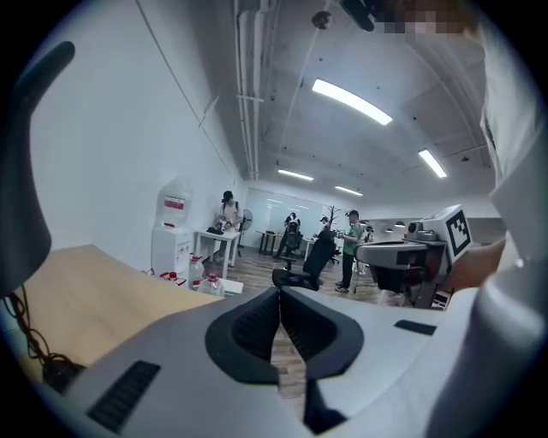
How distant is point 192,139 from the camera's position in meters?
1.22

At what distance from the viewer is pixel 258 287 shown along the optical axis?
2022mm

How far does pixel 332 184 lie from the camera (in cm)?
495.2

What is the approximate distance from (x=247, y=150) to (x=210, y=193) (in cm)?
150.2

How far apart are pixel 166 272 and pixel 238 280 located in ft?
4.40

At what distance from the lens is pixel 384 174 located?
147.25 inches

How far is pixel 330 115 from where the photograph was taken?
2.29 m

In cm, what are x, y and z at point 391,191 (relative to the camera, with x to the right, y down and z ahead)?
(464.1, -124.0, 410.5)

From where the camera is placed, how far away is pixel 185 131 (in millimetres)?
1041

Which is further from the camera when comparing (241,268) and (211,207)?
(241,268)

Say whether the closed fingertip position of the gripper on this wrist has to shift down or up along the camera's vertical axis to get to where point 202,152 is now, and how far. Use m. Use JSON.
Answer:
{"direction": "up", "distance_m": 1.025}

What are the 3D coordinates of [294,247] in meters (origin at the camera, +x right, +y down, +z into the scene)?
(0.563, 0.819, 4.012)

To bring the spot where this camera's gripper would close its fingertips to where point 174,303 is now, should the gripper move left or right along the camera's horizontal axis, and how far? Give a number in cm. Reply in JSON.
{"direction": "left", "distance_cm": 36.4}

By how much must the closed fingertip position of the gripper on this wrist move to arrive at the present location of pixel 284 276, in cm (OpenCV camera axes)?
(9.7, 63.4, 142.8)

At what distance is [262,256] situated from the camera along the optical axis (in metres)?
4.06

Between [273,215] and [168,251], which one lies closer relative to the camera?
[168,251]

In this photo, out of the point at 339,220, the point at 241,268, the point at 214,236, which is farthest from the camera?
the point at 339,220

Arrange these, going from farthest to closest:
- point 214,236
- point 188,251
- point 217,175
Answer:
point 217,175 → point 214,236 → point 188,251

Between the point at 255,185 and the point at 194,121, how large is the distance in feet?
12.45

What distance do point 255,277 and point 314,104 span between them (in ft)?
12.44

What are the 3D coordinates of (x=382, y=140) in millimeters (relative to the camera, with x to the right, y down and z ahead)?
(2711, -2085, 2423)

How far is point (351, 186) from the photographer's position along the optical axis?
4940 millimetres

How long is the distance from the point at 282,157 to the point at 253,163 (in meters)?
1.56

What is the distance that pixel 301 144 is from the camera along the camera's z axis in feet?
11.87

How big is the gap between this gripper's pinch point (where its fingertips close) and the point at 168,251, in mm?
1335

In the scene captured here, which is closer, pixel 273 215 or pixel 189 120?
pixel 189 120

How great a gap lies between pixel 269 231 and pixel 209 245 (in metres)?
2.55
